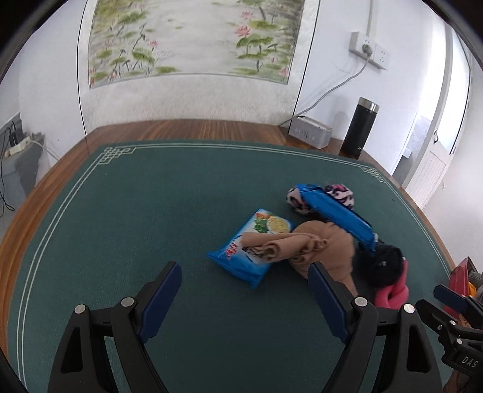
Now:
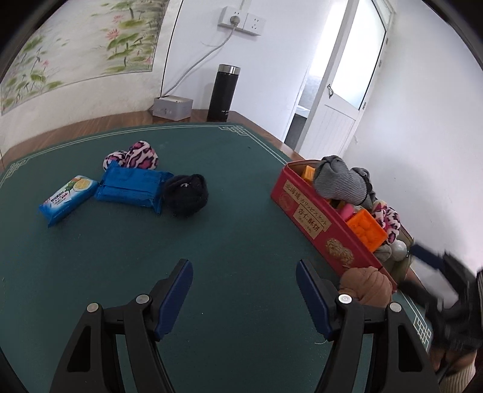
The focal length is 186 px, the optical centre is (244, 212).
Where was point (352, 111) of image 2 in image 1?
[445, 155]
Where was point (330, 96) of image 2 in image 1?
[434, 142]
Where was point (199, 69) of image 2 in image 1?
[332, 94]
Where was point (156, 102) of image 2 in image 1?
[295, 121]
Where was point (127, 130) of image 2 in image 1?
[274, 148]
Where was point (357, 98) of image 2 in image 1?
[450, 142]
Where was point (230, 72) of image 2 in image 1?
[370, 108]
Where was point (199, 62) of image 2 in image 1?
[333, 86]
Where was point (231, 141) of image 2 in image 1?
[377, 190]
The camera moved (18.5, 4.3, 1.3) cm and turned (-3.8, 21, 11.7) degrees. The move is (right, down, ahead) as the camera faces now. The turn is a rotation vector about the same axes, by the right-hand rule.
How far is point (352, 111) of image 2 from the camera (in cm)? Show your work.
Match in image 1: (445, 155)
Lens distortion: too large to triangulate
Estimated depth ~ 105.0 cm
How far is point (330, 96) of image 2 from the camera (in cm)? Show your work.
Match in image 1: (434, 142)
Lens distortion: too large to triangulate
Estimated depth ~ 76.1 cm
